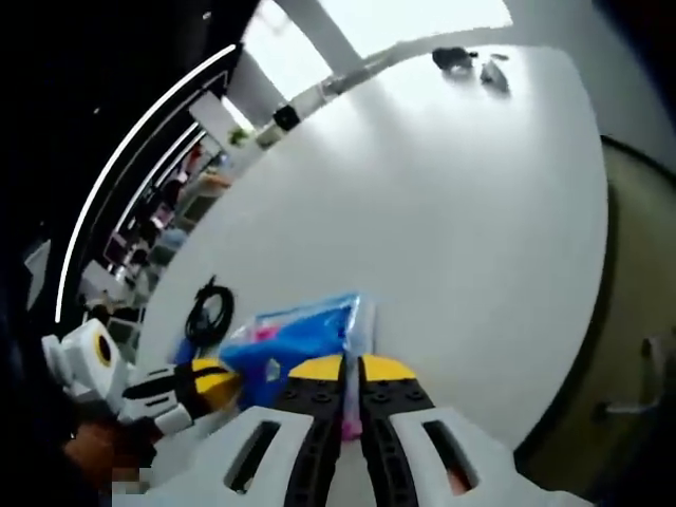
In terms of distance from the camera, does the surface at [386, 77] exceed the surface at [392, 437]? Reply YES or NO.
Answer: YES
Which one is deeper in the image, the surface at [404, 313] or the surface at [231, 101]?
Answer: the surface at [231, 101]
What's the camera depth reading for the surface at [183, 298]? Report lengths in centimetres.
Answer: approx. 43.9 cm
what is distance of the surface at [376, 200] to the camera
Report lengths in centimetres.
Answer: approx. 24.8 cm
